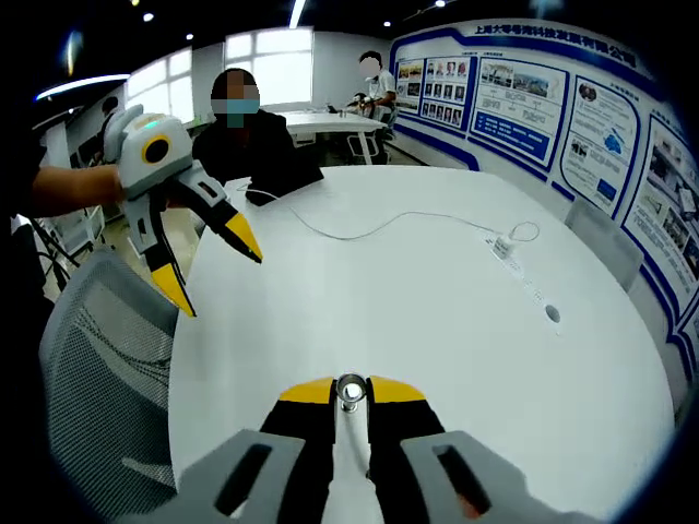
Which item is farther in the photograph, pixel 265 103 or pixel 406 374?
pixel 265 103

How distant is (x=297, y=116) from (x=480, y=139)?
2196 millimetres

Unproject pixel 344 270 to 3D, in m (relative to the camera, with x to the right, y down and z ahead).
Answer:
(-0.014, -0.001, 0.351)

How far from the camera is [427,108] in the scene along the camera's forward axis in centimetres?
272.3

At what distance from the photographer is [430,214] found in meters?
0.504

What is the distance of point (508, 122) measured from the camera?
62.12 inches

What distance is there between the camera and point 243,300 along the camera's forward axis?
0.965 feet

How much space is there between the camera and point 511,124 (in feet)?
5.094

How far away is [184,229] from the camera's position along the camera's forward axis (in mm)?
1809

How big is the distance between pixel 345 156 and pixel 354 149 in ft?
0.604

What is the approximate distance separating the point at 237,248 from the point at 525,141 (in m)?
2.495

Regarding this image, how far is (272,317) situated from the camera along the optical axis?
11.02 inches

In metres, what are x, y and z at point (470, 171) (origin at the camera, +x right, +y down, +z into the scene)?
(0.511, -0.434, 0.852)

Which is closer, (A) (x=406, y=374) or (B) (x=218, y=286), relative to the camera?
(A) (x=406, y=374)

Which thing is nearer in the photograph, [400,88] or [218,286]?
[218,286]

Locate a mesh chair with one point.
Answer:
(104, 361)

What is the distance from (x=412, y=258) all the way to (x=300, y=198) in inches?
12.30

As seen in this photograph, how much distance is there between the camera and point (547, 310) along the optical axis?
0.996ft
